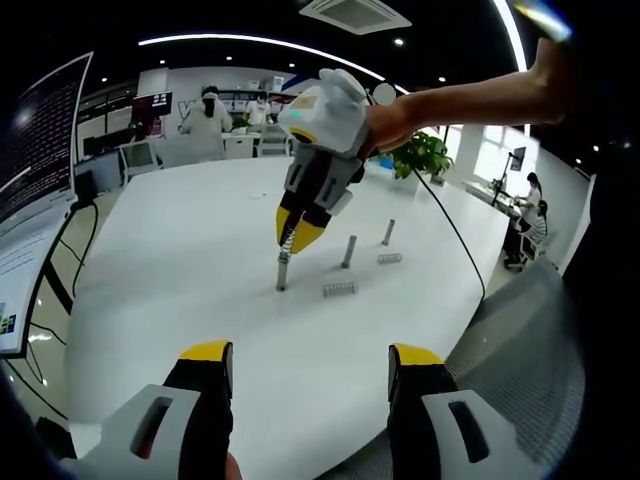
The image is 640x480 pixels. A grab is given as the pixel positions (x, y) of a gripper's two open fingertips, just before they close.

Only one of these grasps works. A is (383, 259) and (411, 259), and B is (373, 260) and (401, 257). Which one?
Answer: B

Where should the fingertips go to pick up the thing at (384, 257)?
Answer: [[374, 259], [403, 259]]

